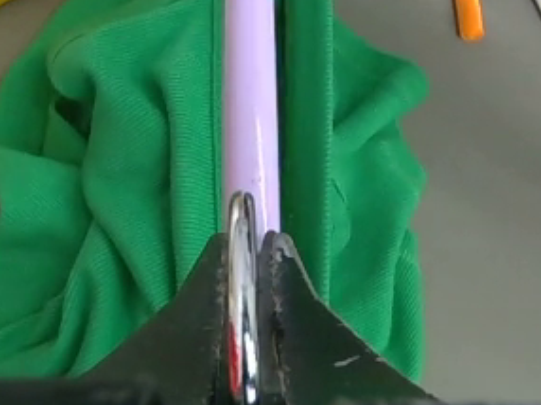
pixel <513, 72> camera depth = 397mm
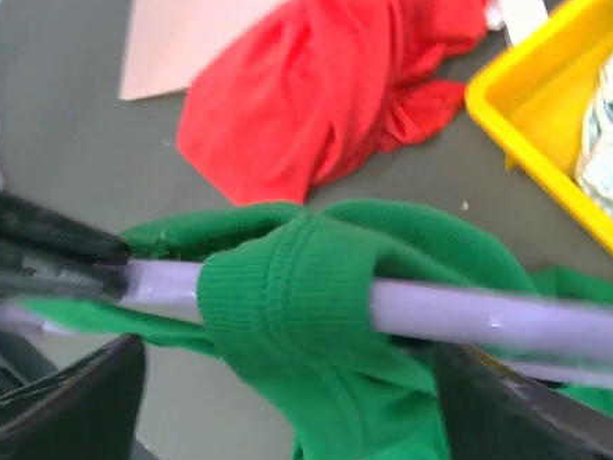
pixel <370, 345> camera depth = 124mm
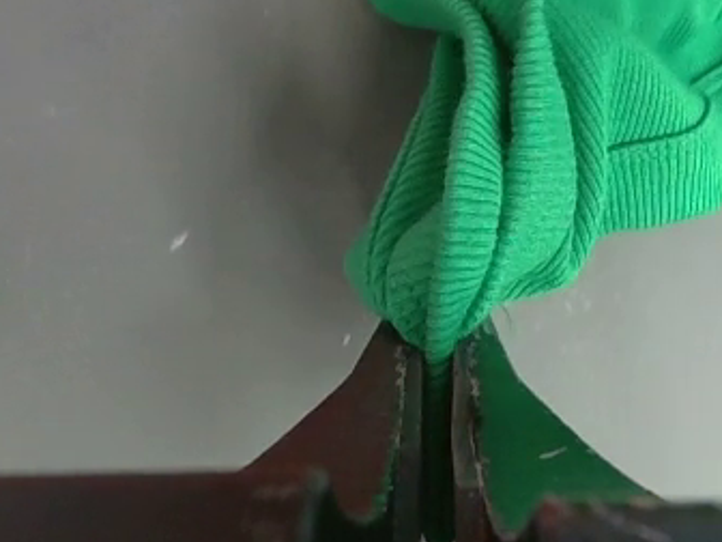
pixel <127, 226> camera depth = 163mm
